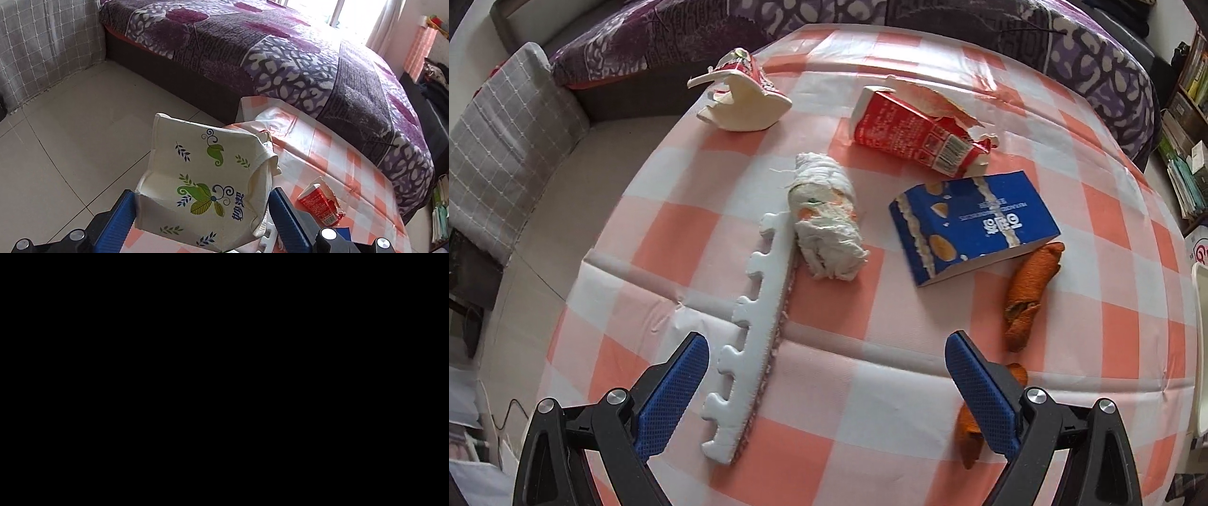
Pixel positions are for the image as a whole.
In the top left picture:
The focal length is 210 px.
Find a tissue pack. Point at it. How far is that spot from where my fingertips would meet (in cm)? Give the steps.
Where the fingertips would meet: at (202, 193), depth ≈ 13.1 cm
Tissue pack: at (207, 186), depth ≈ 12.2 cm
Ahead = object depth - fingertip depth = 12.2 - 13.1 = -0.9 cm
Right of the fingertips ≈ 0.3 cm
Down from the fingertips ≈ -0.7 cm
Straight-line distance = sqrt(ahead^2 + right^2 + down^2) = sqrt((-0.9)^2 + 0.3^2 + (-0.7)^2) = 1.2 cm
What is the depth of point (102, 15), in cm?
87.2
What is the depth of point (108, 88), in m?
0.925
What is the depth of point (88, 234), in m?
0.071
